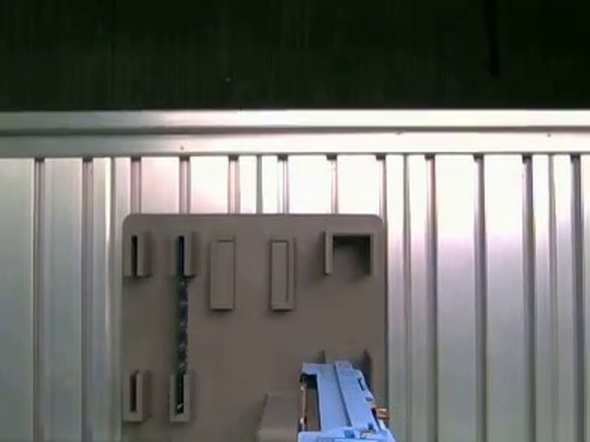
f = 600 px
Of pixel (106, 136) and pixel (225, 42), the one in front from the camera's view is pixel (106, 136).
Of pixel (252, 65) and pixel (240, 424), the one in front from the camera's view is pixel (240, 424).
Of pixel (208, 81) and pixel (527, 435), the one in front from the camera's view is pixel (527, 435).
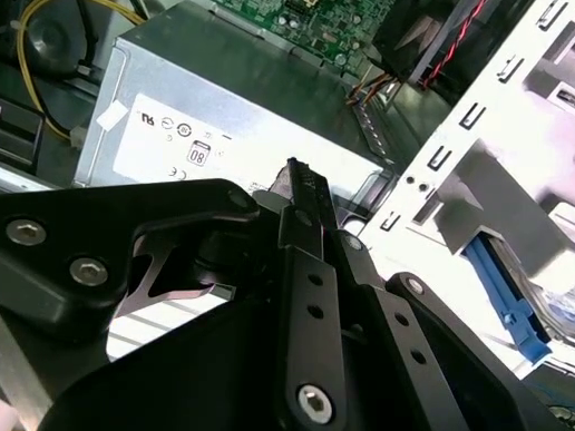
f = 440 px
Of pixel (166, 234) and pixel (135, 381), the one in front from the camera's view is pixel (135, 381).
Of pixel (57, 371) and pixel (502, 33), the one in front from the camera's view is pixel (57, 371).
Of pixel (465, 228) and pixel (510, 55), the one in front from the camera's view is pixel (510, 55).
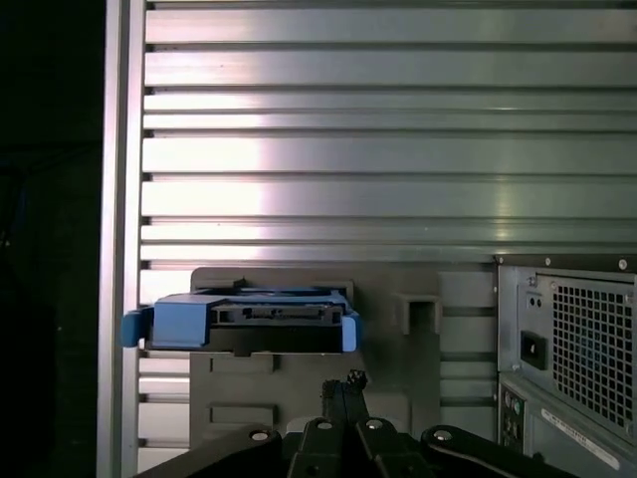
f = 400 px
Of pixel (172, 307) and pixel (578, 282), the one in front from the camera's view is pixel (172, 307).
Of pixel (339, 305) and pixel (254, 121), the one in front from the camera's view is pixel (339, 305).
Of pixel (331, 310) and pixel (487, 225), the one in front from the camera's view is pixel (331, 310).
